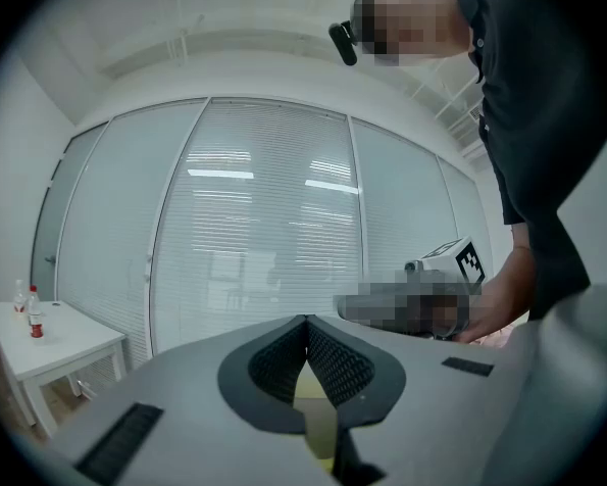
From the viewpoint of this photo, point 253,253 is 68.9 cm away.
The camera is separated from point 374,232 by 83.4 cm.
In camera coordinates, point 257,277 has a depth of 67.4 cm.
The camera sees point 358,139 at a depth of 97.2 cm.
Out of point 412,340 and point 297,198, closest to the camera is point 412,340.
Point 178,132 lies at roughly 70.8 cm from the camera.
